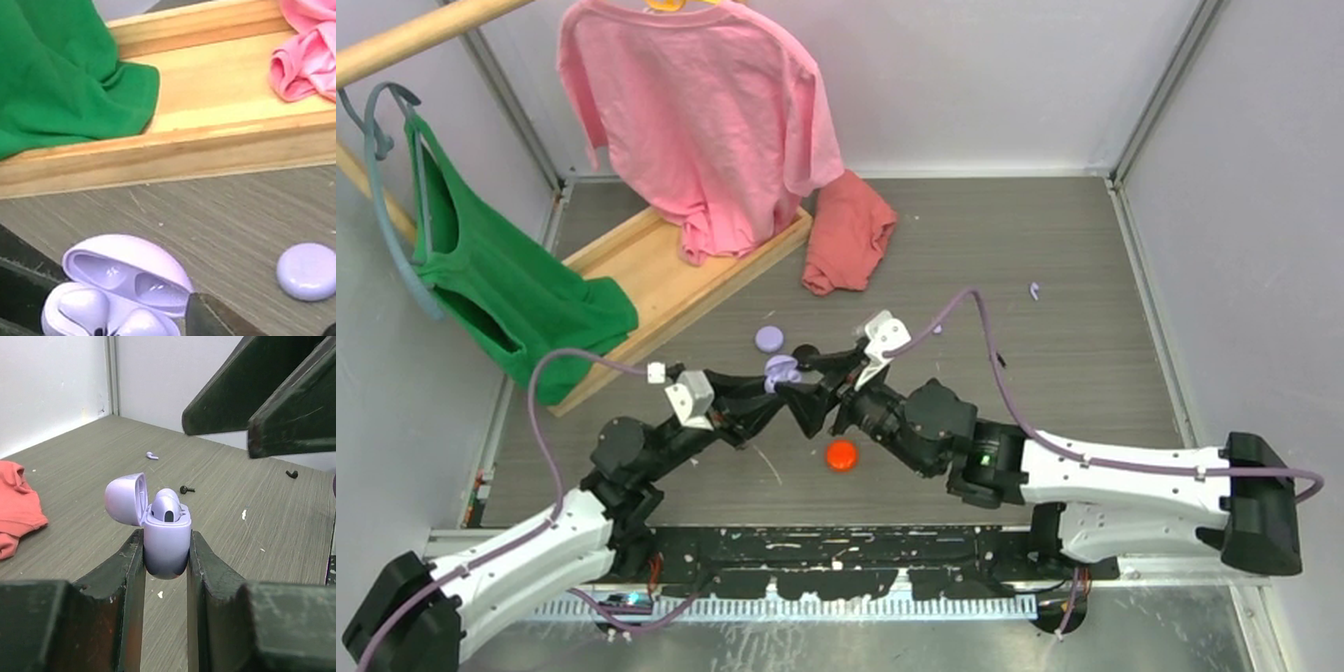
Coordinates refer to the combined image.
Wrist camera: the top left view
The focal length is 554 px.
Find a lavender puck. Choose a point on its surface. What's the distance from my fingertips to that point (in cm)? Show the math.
Where the fingertips would meet: pixel (81, 304), depth ≈ 14.9 cm
Lavender puck: pixel (310, 270), depth ≈ 41.8 cm
Forward = object depth - fingertip depth = 41.8 - 14.9 = 26.9 cm
Right of the fingertips ≈ 17.0 cm
Down from the fingertips ≈ 0.7 cm
Distance = sqrt(forward^2 + right^2 + down^2) = sqrt(26.9^2 + 17.0^2 + 0.7^2) = 31.8 cm
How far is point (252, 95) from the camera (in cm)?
58.4
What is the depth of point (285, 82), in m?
0.544
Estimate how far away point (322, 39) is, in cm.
56.8
